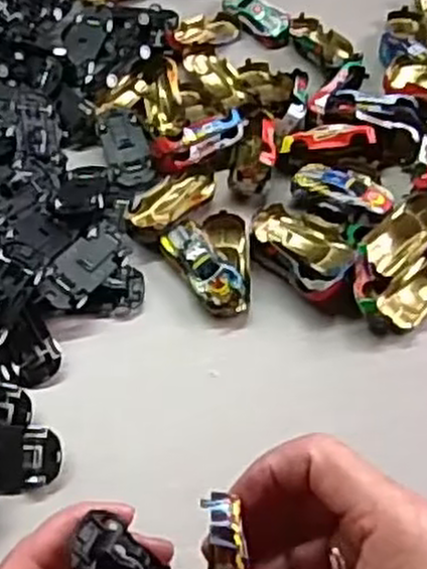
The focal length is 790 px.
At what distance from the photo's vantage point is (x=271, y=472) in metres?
0.310

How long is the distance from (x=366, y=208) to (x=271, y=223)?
0.187 feet

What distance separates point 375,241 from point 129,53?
237 millimetres

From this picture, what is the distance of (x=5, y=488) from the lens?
409 millimetres

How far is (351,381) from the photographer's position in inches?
17.92

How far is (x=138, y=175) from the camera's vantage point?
518mm

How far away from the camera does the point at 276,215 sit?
49.0cm

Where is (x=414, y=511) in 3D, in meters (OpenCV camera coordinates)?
(0.068, 0.077, 0.284)

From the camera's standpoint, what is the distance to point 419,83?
0.536 m

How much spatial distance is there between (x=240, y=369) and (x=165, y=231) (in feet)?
0.317

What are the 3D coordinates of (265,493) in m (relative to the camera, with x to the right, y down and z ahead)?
(0.019, 0.080, 0.311)

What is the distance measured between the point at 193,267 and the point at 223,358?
0.056 meters

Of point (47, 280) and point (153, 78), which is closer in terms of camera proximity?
point (47, 280)

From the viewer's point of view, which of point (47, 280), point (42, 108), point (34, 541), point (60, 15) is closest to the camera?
point (34, 541)

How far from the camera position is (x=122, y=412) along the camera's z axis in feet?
1.441

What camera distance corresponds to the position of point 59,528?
328mm

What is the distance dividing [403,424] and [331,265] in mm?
95

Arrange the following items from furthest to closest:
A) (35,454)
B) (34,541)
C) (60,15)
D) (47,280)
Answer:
(60,15), (47,280), (35,454), (34,541)

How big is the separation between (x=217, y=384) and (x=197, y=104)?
0.716ft

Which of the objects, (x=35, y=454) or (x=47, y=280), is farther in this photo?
(x=47, y=280)

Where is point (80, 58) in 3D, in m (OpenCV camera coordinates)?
(-0.099, -0.168, 0.570)

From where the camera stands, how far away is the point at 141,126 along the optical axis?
53.3 cm

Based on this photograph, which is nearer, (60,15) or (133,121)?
(133,121)
